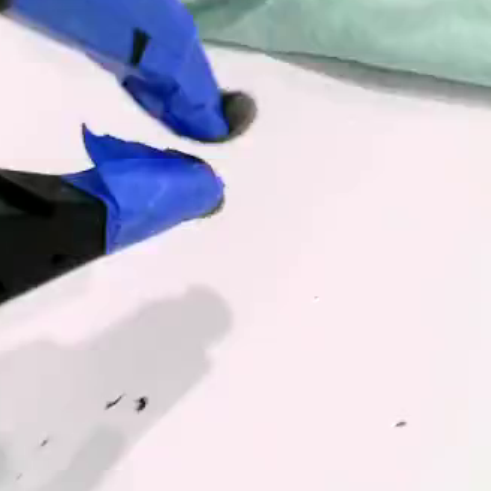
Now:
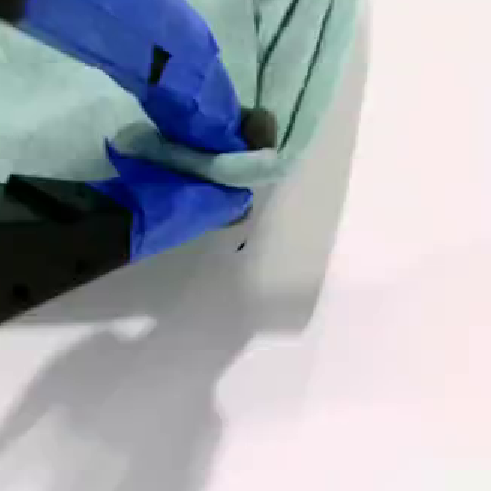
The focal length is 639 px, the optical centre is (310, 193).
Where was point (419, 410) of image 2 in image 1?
out of view
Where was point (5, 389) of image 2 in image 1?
[434, 269]
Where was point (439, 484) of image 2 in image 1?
out of view
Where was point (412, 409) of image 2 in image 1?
out of view
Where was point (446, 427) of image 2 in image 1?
out of view
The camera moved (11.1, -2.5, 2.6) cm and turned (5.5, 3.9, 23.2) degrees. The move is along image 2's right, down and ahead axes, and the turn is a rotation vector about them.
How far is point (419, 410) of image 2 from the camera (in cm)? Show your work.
Same point in image 1: out of view, so can't triangulate
Depth ≈ 14.4 cm
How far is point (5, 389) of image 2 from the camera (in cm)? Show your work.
Same point in image 1: (434, 269)
Lens distortion: too large to triangulate
Depth ≈ 16.4 cm
